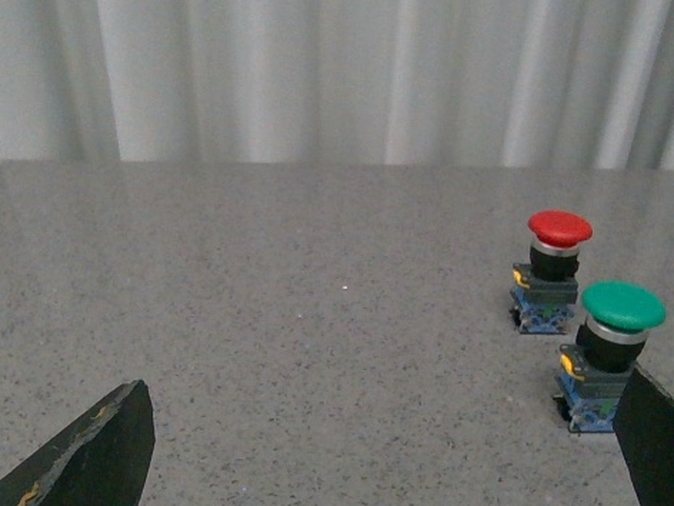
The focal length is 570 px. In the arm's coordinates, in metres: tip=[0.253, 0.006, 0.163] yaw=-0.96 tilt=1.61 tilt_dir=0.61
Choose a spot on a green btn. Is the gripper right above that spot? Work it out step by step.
Green btn: pixel (613, 338)
Going straight down, the gripper lands: below the image
Error right in the image ≈ 0.133 m
Error up in the image ≈ 0.147 m
Image right, in the arm's axes = (cos(yaw), sin(yaw)) = (cos(-0.96), sin(-0.96)) = (0.574, -0.819)
Image up, in the arm's axes = (-sin(yaw), cos(yaw)) = (0.819, 0.574)
Move = error right × image right + error up × image up = 0.133 × (0.574, -0.819) + 0.147 × (0.819, 0.574) = (0.197, -0.025) m
New position = tip + move = (0.253, 0.006) + (0.197, -0.025) = (0.450, -0.019) m
Distance to move = √(0.197² + (-0.025)²) = 0.199 m
Lined up (within 0.02 m)? 0.199 ≥ 0.02, so no
